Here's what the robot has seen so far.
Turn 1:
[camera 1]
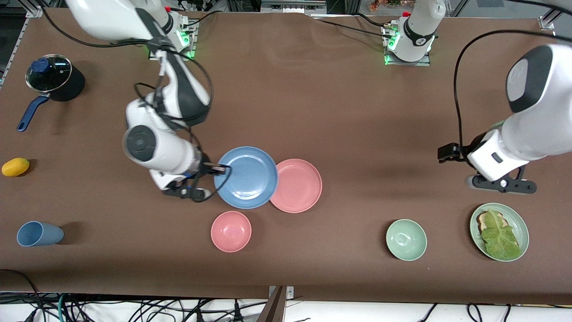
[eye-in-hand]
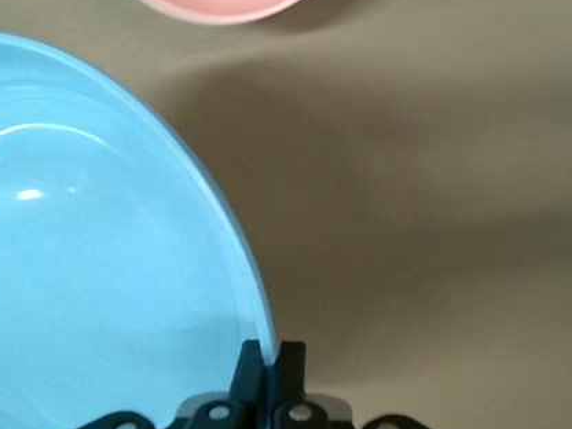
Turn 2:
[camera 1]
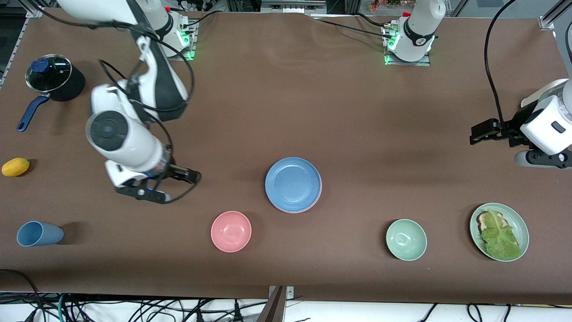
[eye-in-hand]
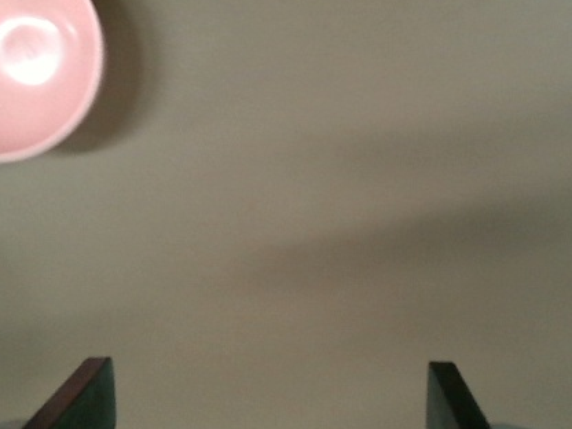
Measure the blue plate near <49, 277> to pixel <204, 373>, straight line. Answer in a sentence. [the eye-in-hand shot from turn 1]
Measured in 3D, the distance from the blue plate near <49, 277> to pixel <204, 373> is 6.4 cm.

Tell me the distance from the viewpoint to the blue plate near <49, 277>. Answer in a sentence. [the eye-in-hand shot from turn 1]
From where the picture was taken, the blue plate near <49, 277> is about 18.9 cm away.

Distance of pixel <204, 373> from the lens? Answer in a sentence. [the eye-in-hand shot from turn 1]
The distance from the camera to pixel <204, 373> comes out to 17.9 cm.

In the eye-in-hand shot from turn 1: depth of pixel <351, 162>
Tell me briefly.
Pixel <351, 162> sits 29.7 cm from the camera.

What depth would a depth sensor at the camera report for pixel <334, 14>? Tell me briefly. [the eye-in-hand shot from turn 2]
The depth at pixel <334, 14> is 35.9 cm.

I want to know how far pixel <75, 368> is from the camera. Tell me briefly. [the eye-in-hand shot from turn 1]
The picture puts pixel <75, 368> at a depth of 19.7 cm.

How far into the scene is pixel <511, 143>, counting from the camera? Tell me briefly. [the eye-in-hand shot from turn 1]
Measured from the camera, pixel <511, 143> is 27.6 cm away.

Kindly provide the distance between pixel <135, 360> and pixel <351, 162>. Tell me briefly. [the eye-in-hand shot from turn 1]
As the crow flies, pixel <135, 360> to pixel <351, 162> is 16.0 cm.

